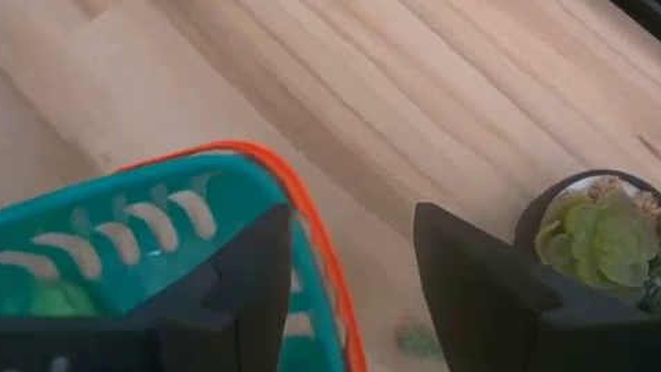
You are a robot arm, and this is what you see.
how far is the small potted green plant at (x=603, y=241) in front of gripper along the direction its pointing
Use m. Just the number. 0.112
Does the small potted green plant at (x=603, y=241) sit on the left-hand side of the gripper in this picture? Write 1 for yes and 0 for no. 0
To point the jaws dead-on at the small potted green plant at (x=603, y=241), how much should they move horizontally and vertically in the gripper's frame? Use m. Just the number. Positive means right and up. (0.146, -0.081)
